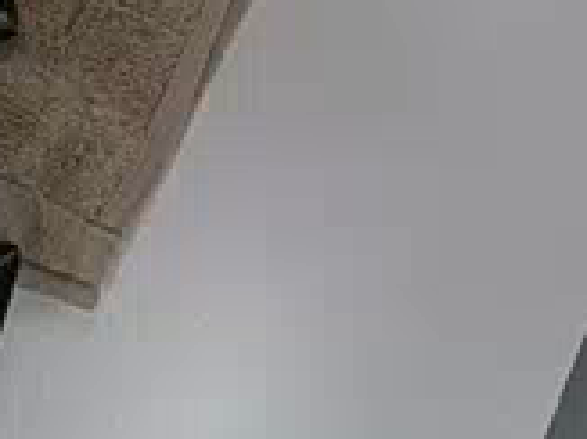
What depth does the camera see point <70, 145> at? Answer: Around 200 mm
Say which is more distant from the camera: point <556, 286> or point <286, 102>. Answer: Point <556, 286>
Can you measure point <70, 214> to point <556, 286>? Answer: Around 209 mm
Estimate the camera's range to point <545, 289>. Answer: Around 323 mm
